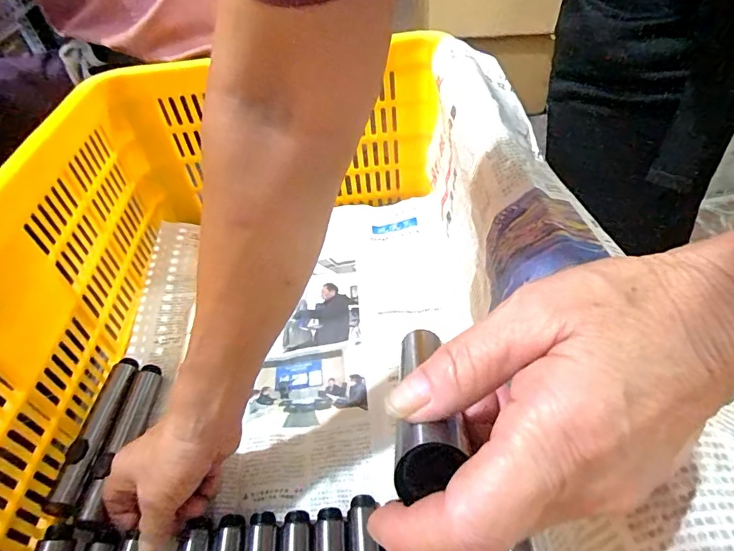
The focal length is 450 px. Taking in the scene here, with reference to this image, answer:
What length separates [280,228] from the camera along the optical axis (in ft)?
0.879

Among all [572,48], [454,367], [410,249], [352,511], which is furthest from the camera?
[410,249]

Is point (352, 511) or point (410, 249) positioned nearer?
point (352, 511)

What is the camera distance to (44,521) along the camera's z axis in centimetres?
37.3

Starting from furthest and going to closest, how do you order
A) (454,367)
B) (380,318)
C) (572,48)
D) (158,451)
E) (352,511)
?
(380,318)
(572,48)
(352,511)
(158,451)
(454,367)

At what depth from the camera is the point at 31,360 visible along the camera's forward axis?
0.368 m

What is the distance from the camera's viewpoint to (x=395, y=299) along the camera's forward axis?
527mm

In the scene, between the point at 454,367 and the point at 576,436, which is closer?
the point at 576,436

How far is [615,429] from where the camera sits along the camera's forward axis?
0.121m

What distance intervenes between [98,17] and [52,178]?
277 millimetres

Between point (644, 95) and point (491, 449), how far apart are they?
36.2 cm

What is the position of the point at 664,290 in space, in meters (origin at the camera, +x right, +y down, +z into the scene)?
(0.094, 0.005, 0.143)

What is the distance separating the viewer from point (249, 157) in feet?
0.805

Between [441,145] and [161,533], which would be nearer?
[161,533]

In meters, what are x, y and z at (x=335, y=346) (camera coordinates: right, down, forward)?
(-0.033, 0.075, 0.479)

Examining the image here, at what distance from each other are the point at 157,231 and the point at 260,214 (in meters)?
0.419

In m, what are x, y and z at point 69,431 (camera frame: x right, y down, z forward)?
(-0.263, 0.138, 0.401)

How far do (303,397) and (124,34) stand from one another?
1.617ft

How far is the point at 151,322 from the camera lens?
526 millimetres

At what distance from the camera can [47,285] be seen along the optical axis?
0.392 metres

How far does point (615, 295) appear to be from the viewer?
142 millimetres

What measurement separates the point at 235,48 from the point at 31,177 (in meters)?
0.293

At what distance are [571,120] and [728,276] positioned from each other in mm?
315
